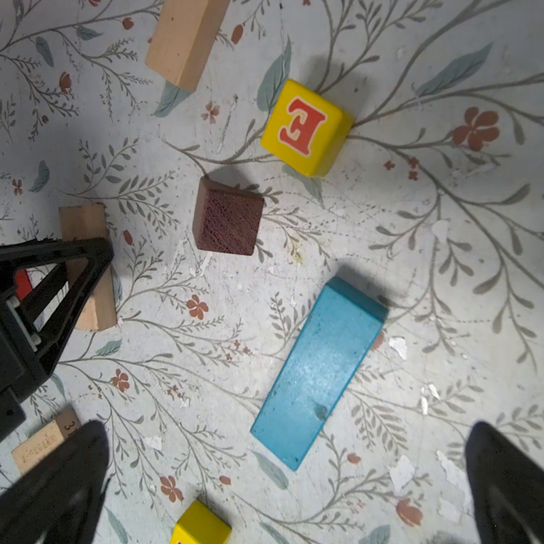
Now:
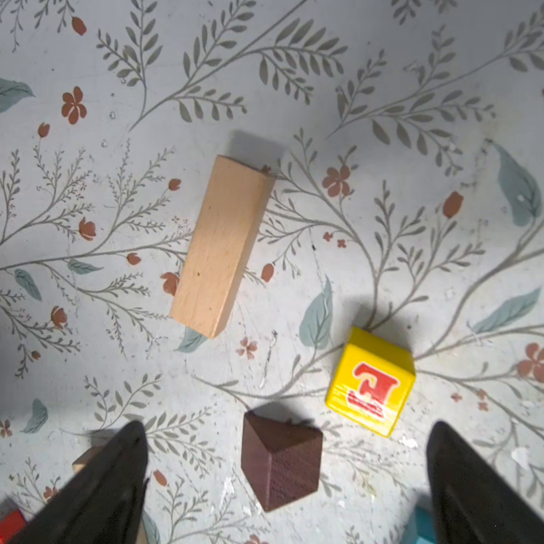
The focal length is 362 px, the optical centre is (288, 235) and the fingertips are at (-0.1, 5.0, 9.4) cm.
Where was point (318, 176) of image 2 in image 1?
out of view
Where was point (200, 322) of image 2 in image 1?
[169, 68]
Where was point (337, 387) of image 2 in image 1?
[273, 126]
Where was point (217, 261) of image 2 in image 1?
[189, 4]
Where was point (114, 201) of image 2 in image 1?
out of view
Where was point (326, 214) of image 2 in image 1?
out of view
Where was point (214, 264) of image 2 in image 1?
[186, 9]
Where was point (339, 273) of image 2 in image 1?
[300, 33]
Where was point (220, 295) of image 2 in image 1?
[188, 41]
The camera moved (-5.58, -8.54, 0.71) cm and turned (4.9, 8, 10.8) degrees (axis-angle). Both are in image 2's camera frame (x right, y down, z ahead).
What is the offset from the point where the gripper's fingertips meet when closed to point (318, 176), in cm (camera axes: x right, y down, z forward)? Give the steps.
Match in image 1: out of view, so can't triangulate
Depth ≈ 16.0 cm
Right of the camera = (x − centre x) × depth / focal length = (318 − 288) × 16.0 / 362 = 1.3 cm
Down from the camera = (y − centre y) × depth / focal length = (176 − 235) × 16.0 / 362 = -2.6 cm
From the fingertips = (right, down, depth) − fingertips = (1.3, -2.6, 16.0) − (-0.1, 5.0, 9.4) = (1.4, -7.6, 6.6) cm
Between the fingers? no
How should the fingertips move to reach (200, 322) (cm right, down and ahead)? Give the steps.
Match in image 1: (169, 68)
Lens distortion: small, but non-square pixels can throw off triangulation
Depth ≈ 16.8 cm
Right of the camera ≈ -4.1 cm
Down from the camera ≈ 3.8 cm
From the fingertips = (right, down, depth) − fingertips = (-4.1, 3.8, 16.8) − (-0.1, 5.0, 9.4) = (-4.0, -1.2, 7.4) cm
Between the fingers? no
